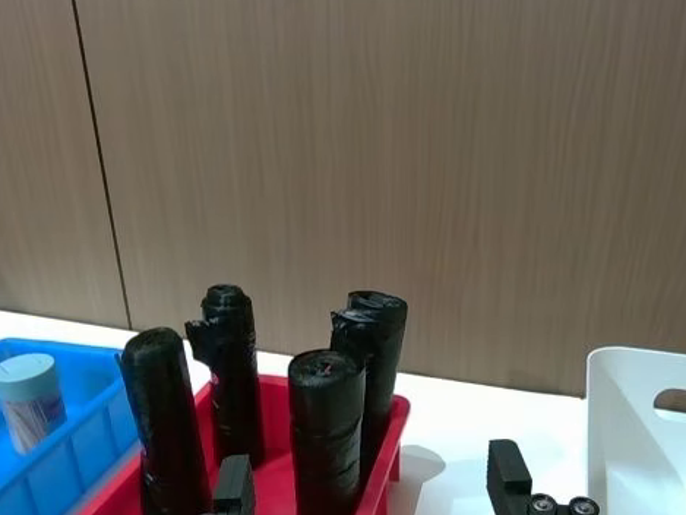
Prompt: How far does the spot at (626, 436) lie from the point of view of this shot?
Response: 0.46 m

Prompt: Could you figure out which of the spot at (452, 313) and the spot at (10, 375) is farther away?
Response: the spot at (452, 313)

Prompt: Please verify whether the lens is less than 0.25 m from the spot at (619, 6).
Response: no

